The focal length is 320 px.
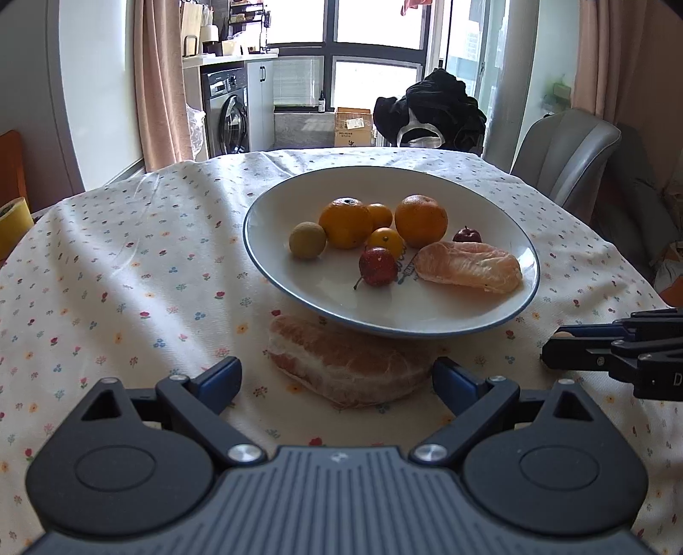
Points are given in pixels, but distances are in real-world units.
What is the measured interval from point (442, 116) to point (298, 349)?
1.155m

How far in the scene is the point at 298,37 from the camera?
2084 mm

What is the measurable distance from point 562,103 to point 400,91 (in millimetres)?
1794

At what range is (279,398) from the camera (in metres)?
0.149

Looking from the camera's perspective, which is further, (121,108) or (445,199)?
(121,108)

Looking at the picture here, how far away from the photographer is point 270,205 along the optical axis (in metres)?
0.229

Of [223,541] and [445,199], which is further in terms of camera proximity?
[445,199]

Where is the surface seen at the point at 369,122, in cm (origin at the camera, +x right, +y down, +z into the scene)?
(24.3, -123.3, 218.4)

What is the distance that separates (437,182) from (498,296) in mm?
140

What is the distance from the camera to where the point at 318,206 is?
259 mm

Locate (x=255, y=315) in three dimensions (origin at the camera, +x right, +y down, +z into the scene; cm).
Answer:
(-5.1, 1.9, 18.9)

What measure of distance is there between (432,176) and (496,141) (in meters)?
1.127

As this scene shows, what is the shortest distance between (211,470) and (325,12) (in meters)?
2.928

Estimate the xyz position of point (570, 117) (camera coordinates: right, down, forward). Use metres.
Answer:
(0.877, -0.631, 0.829)

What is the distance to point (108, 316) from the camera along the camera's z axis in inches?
6.67

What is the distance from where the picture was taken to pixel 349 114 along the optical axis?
7.143 feet

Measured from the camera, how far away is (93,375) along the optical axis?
0.141m

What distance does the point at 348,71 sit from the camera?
2.299 metres

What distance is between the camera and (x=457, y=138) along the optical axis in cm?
103.6

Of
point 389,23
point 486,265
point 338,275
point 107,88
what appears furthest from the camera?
point 389,23

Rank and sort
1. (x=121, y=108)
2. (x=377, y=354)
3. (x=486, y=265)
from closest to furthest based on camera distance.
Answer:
(x=377, y=354) → (x=486, y=265) → (x=121, y=108)

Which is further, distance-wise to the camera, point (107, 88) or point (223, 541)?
point (107, 88)

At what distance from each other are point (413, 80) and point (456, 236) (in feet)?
9.060
